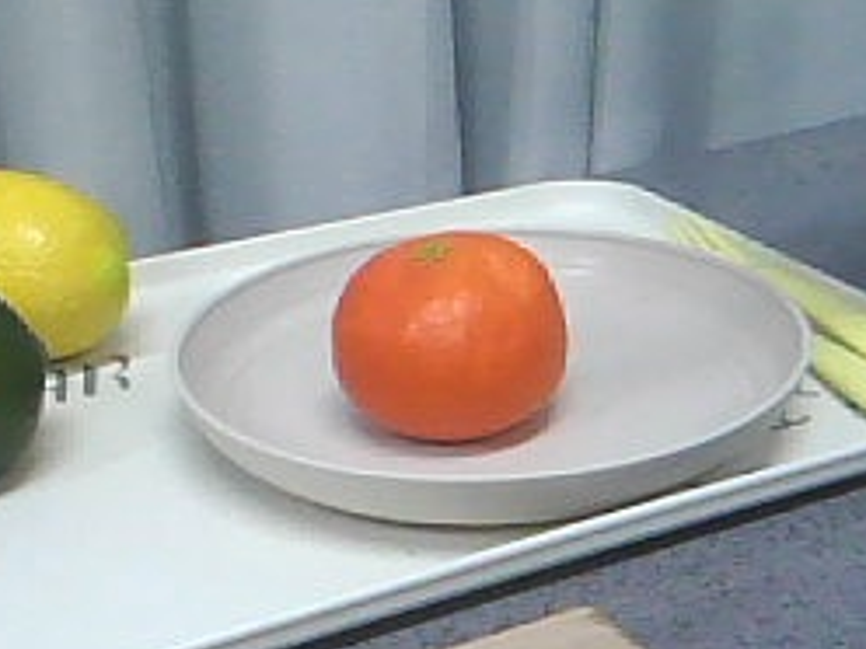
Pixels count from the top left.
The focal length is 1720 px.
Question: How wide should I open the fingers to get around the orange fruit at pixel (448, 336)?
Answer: 68 millimeters

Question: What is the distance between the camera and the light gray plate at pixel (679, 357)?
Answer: 572 millimeters

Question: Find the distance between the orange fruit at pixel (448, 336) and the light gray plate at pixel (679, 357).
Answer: 117 millimeters

